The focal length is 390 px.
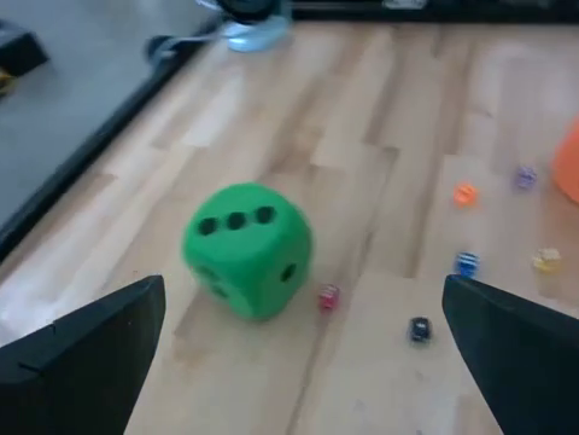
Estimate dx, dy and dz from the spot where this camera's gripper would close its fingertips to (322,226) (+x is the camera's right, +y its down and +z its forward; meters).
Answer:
(0.026, -0.011, 0.262)

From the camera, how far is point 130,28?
294.6 cm

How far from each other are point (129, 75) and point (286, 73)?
230.8cm

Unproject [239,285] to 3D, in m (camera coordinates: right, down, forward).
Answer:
(-0.035, 0.047, 0.271)

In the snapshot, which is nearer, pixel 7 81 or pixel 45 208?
pixel 45 208

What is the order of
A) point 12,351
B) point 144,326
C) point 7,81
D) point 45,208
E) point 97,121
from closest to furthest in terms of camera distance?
point 12,351, point 144,326, point 45,208, point 97,121, point 7,81

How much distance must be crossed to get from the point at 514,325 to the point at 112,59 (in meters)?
3.101

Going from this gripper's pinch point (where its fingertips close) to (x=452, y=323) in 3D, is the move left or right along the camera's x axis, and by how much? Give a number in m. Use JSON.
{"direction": "right", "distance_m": 0.038}

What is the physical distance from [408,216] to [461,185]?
0.064 meters

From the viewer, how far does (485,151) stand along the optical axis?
40.5 centimetres

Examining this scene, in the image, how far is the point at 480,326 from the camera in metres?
0.093

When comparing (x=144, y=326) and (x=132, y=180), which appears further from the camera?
(x=132, y=180)

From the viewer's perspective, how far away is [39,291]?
1.203ft

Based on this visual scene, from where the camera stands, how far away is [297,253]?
296mm

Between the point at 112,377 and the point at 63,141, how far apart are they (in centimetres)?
244.2

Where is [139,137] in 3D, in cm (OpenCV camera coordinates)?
(-19.9, -10.6, 50.8)

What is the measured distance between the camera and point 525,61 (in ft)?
1.616

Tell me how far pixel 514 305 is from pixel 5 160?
2629 millimetres

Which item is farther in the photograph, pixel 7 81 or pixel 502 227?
pixel 7 81

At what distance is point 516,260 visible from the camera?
32.2 centimetres

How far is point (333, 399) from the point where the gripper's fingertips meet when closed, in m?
0.197

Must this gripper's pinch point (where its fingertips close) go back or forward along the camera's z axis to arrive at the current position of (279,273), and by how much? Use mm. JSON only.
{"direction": "forward", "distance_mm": 176}

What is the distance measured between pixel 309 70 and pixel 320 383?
422mm

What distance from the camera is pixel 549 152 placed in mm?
391

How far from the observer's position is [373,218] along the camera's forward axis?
37.0cm

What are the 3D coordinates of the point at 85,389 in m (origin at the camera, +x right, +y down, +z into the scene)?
(-0.036, 0.031, 0.067)

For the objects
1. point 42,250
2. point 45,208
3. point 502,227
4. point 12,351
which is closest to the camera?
point 12,351
